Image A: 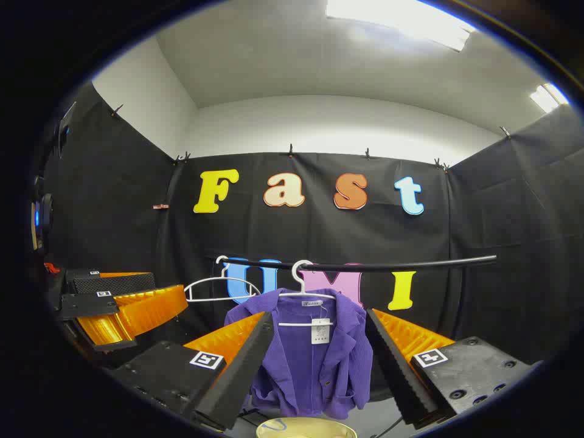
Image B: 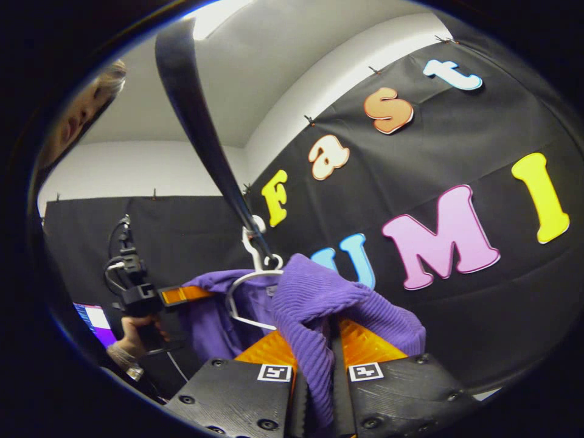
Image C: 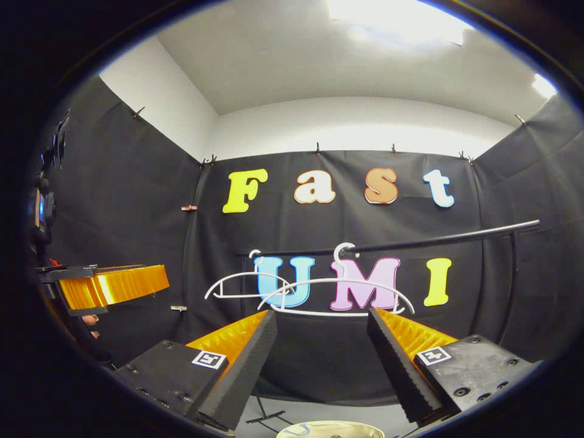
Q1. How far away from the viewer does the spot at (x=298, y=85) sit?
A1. That's 159 cm.

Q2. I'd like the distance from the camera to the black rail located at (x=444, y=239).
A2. Approximately 25 cm.

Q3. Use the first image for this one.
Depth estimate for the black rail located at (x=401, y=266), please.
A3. About 30 cm.

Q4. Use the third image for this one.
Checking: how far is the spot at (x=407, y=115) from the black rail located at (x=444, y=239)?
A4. roughly 192 cm

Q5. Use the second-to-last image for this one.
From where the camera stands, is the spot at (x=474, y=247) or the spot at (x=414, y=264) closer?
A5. Looks like the spot at (x=474, y=247).

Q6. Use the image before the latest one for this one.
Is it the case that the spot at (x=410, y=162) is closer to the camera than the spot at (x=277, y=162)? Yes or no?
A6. Yes

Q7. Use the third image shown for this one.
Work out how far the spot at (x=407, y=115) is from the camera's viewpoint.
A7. About 144 cm.

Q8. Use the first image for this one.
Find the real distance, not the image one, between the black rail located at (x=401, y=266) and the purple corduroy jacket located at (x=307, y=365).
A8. I get 39 cm.

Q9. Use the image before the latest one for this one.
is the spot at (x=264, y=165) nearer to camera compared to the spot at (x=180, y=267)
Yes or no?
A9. No

